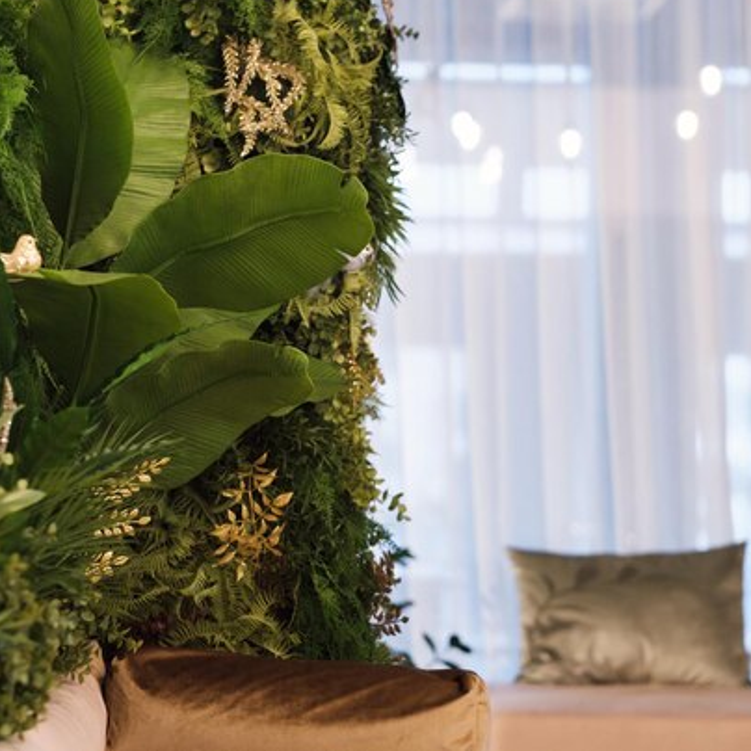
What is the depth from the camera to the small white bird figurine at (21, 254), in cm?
274.4
